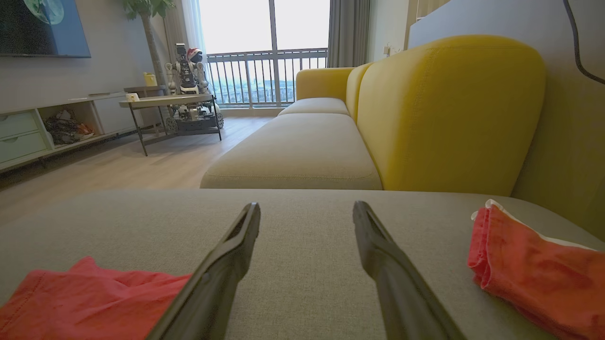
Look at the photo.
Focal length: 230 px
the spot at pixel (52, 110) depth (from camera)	6.9 feet
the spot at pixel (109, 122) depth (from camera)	7.5 feet
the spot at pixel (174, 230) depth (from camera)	1.2 feet
